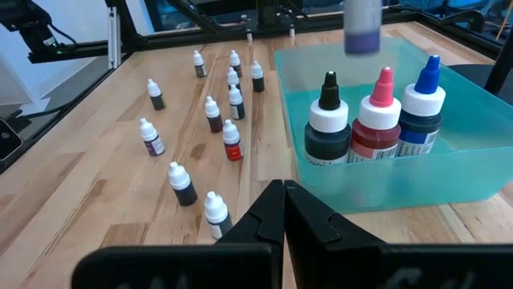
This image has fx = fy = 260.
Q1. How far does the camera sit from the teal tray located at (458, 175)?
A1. 8.0 inches from the camera.

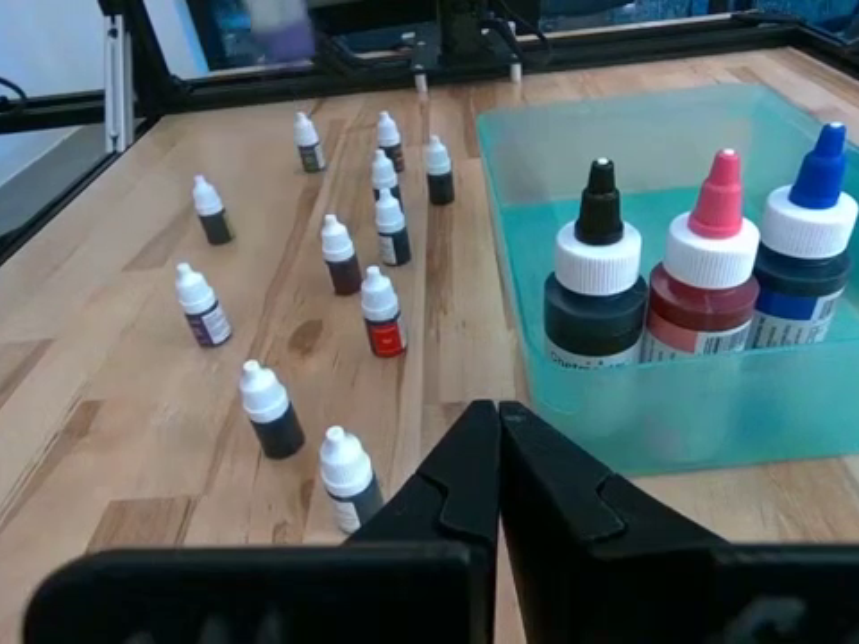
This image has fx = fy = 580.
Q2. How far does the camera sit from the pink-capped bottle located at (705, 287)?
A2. 7.1 inches from the camera.

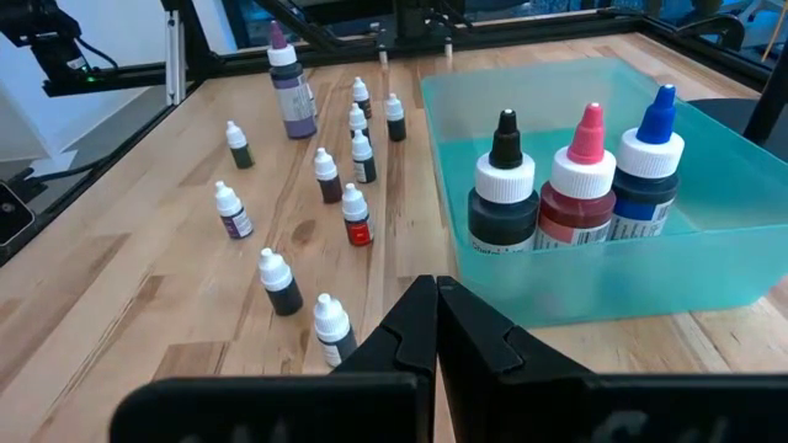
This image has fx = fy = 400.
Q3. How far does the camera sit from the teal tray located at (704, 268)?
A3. 8.0 inches from the camera.

